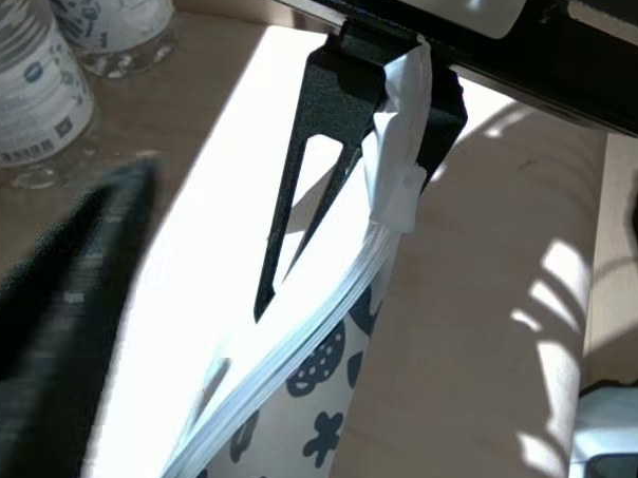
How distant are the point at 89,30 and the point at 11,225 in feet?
0.366

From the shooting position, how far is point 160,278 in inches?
12.66

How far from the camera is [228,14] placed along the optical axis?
40.9cm

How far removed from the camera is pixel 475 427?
280 mm

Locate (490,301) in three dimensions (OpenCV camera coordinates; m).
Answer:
(0.078, 0.028, 0.308)

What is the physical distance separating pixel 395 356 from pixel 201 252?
104 millimetres

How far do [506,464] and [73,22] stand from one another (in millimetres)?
303

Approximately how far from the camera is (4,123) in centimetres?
32.0

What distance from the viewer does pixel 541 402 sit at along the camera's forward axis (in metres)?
0.285

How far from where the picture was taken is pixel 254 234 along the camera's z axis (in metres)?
0.332

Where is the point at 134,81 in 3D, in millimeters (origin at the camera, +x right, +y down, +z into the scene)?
(-104, -89, 391)

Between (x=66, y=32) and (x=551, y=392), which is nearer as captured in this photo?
(x=551, y=392)

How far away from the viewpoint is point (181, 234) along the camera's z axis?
0.334 metres

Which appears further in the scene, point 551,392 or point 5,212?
point 5,212

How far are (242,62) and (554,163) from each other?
18.1 cm

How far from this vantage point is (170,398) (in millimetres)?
291

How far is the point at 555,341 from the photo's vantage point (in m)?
0.299

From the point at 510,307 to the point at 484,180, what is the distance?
0.228 ft

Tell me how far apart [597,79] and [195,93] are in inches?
10.05

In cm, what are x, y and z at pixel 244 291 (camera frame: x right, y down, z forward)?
(-3.3, 2.4, 31.6)
